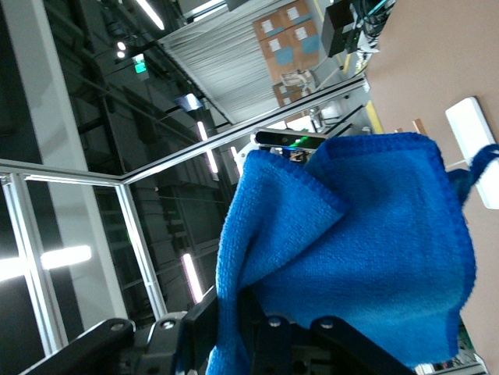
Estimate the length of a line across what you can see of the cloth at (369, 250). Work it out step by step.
Physical size ≈ 12.1 cm
Edge pixels: (218, 258), (472, 246)
Size in pixels = √((472 - 218)² + (258 - 246)²) = 254 px
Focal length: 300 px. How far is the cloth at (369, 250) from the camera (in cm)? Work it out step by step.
Depth = focal length · physical size / size in pixels = 300 · 12.1 / 254 = 14.3 cm
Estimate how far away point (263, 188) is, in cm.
13.9
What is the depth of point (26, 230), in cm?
76.9
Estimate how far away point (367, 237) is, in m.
0.15
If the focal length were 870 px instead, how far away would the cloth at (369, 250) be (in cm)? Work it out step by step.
Depth = focal length · physical size / size in pixels = 870 · 12.1 / 254 = 41.4 cm
